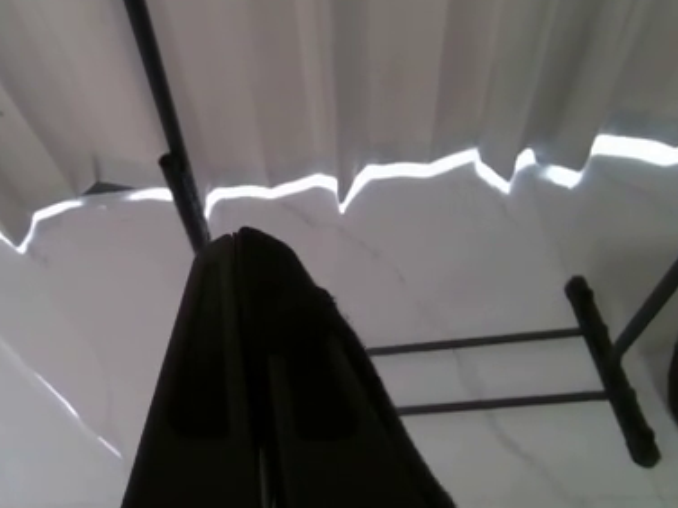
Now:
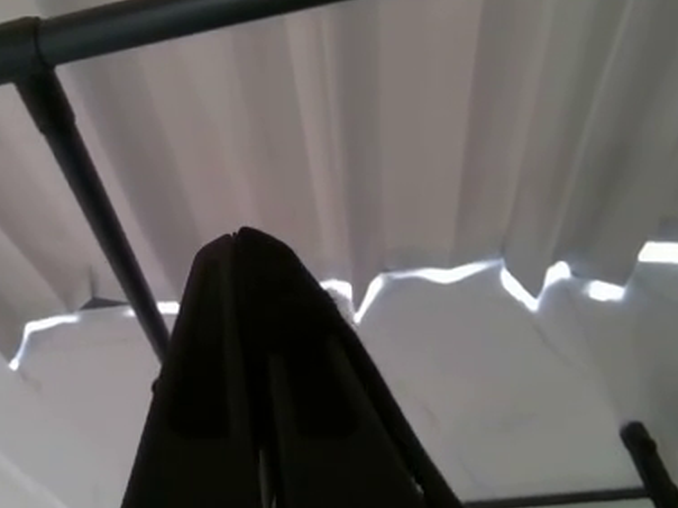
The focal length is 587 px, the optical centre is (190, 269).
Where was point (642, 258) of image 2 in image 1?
[599, 149]
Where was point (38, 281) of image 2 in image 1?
[47, 162]
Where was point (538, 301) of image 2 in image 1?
[510, 184]
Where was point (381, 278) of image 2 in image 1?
[366, 172]
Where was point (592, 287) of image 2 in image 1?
[553, 172]
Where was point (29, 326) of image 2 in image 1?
[37, 215]
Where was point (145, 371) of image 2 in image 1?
[144, 247]
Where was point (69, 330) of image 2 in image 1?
[75, 215]
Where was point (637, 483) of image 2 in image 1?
[574, 324]
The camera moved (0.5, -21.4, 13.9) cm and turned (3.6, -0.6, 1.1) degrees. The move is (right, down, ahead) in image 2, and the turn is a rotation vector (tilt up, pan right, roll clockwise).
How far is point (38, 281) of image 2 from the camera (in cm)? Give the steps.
Same point in image 1: (47, 162)
Lens distortion: small
With the camera's turn undone = (47, 162) rotated by (-3.6, 0.6, -1.1) degrees = (53, 203)
Shift in y = 203 - 281 = -78 px
Pixels from centre = 203 - 269 = -66 px
Depth = (focal length · move down - pixels from centre · move ahead) / shift = (587 · (-21.4) - (-66) · 13.9) / (-78) = (-12561.8 - (-917.4)) / (-78) = -11644.4 / (-78) = 149.3 cm
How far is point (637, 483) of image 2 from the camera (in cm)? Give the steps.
Same point in image 1: (574, 324)
Lens distortion: small
With the camera's turn undone = (574, 324) rotated by (-3.6, 0.6, -1.1) degrees = (587, 354)
Shift in y = 354 - 483 = -129 px
Pixels from centre = 354 - 269 = 85 px
Depth = (focal length · move down - pixels from centre · move ahead) / shift = (587 · (-21.4) - 85 · 13.9) / (-129) = (-12561.8 - 1181.5) / (-129) = -13743.3 / (-129) = 106.5 cm
